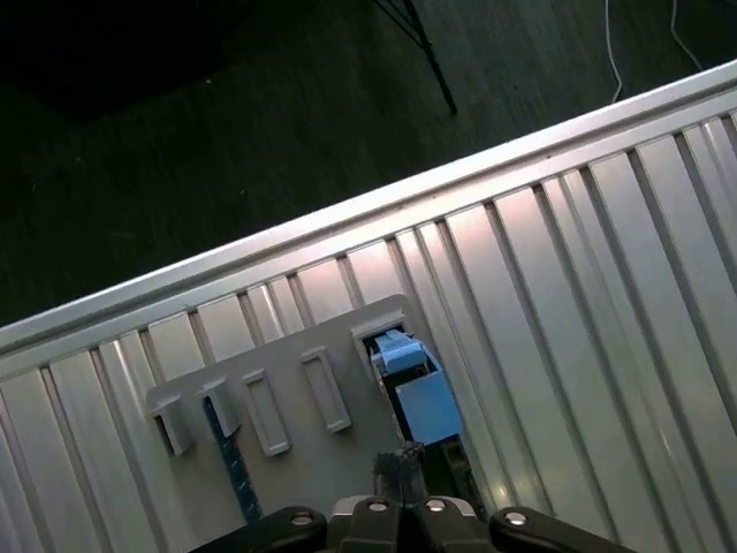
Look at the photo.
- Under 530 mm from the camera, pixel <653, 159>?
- yes
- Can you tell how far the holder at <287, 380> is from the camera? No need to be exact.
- approx. 330 mm
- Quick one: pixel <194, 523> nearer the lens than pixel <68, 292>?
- yes
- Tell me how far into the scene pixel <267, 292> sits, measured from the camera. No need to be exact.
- approx. 342 mm
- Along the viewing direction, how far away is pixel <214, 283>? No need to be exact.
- approx. 340 mm
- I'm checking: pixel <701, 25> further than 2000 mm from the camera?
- no
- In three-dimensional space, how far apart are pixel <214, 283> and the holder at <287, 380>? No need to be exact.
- approx. 90 mm
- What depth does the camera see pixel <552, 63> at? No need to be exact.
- approx. 1198 mm
